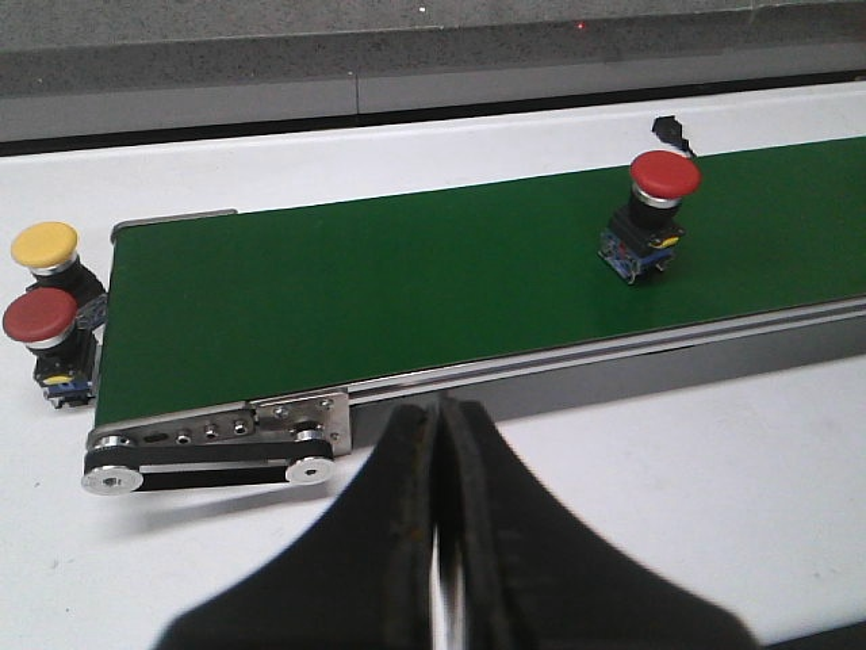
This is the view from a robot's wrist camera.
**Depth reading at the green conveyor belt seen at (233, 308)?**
Approx. 39.3 cm

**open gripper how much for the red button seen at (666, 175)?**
Approx. 3.6 cm

